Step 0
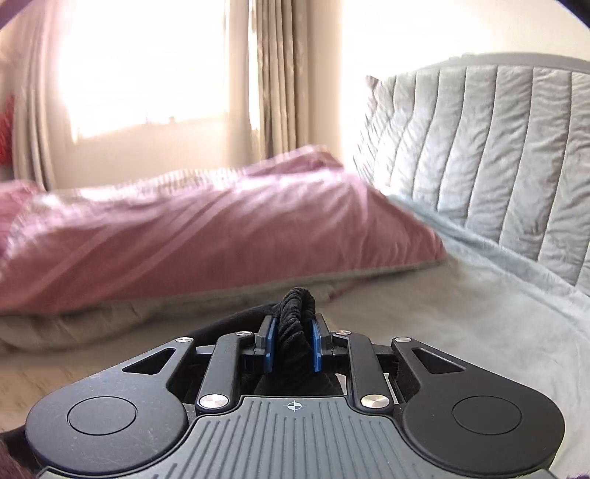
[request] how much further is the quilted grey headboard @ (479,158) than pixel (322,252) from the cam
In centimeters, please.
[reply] About 14.0 cm.
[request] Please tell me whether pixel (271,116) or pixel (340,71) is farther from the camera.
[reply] Pixel (271,116).
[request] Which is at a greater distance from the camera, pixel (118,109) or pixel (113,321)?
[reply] Pixel (118,109).
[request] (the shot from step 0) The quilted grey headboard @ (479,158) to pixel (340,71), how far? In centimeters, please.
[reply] About 134.8 cm.
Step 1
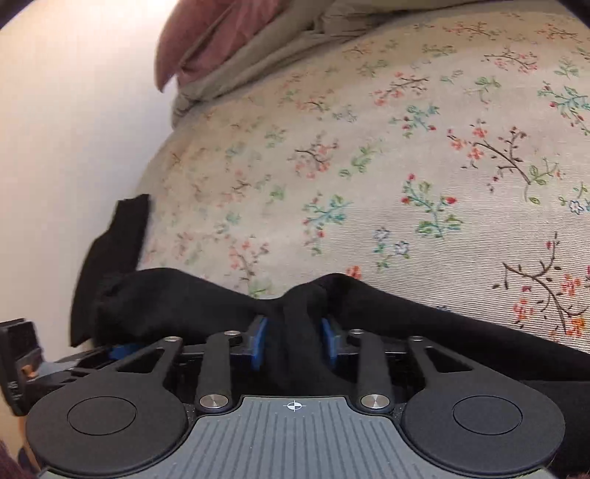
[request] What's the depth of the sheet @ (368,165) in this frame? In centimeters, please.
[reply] About 18.6 cm.
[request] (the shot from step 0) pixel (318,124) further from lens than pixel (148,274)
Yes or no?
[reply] Yes.
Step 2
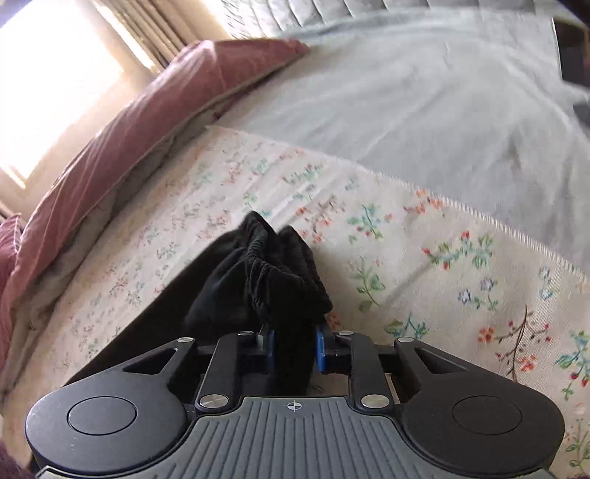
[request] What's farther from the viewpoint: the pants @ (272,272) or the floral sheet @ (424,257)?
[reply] The floral sheet.
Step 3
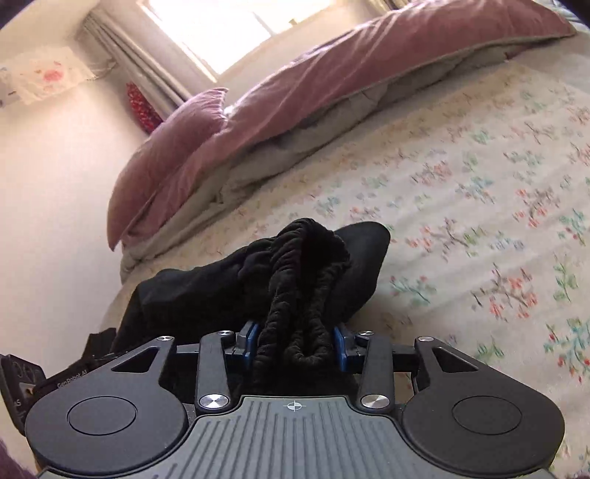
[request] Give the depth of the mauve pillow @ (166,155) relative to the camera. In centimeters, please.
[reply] About 69.4 cm.
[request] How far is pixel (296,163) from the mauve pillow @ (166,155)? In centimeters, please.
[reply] About 39.9 cm.
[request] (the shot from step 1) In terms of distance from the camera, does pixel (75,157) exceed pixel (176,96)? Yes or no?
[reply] Yes.
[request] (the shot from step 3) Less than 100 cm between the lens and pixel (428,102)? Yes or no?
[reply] Yes.
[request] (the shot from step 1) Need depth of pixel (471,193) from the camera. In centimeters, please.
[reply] About 12.7 cm.
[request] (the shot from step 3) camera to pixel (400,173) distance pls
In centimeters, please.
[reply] About 34.0 cm.
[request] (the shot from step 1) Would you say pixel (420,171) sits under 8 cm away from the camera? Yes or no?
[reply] No.
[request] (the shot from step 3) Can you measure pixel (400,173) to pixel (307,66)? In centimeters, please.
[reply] About 39.2 cm.
